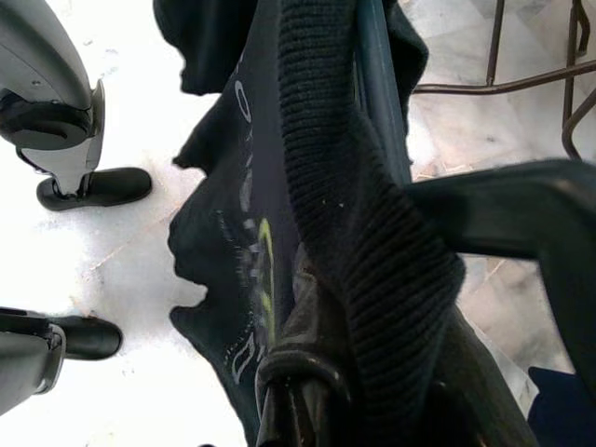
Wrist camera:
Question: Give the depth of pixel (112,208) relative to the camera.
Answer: Around 67.4 cm.

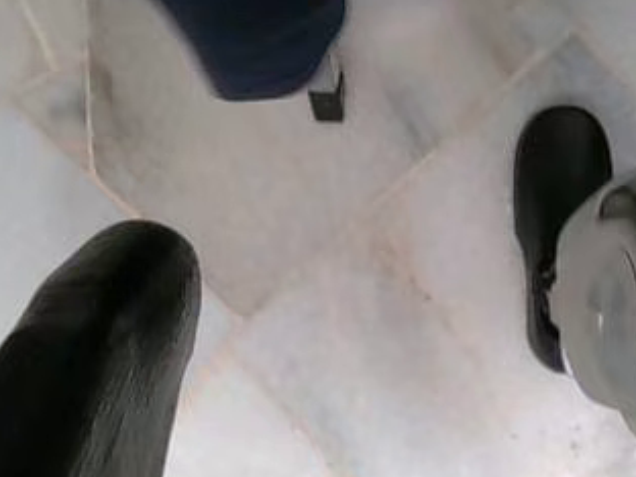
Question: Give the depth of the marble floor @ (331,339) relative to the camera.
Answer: Around 62.4 cm.

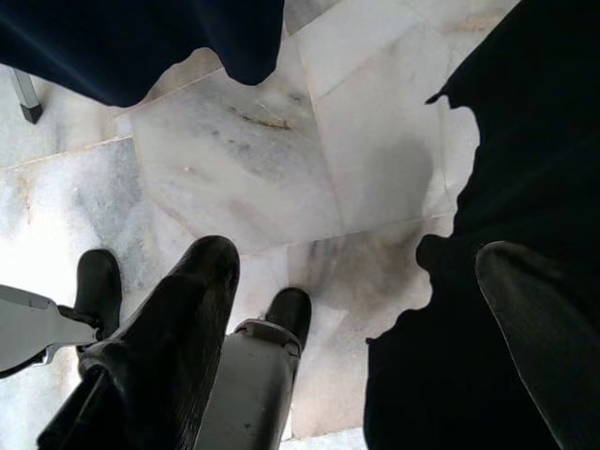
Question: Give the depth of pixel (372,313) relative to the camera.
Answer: Around 61.4 cm.

